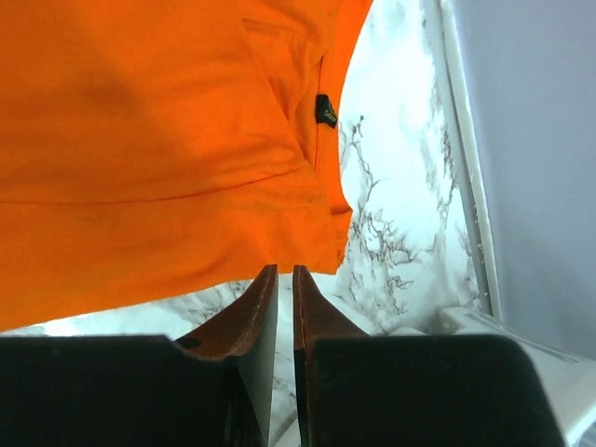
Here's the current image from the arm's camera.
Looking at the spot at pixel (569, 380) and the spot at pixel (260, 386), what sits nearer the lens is the spot at pixel (260, 386).
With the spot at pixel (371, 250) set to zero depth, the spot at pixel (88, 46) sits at -15.6 centimetres.
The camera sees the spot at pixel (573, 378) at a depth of 25.1 centimetres.
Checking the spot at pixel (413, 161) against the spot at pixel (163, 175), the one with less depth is the spot at pixel (163, 175).
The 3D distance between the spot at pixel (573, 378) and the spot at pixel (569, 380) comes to 0.3 centimetres.
